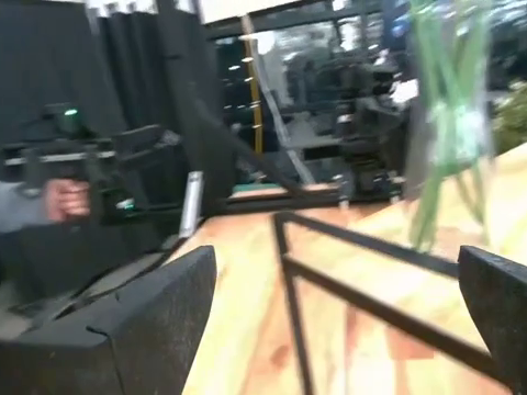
> from the fingertips, is the tulip vase at (450, 143) under 7 cm away
No
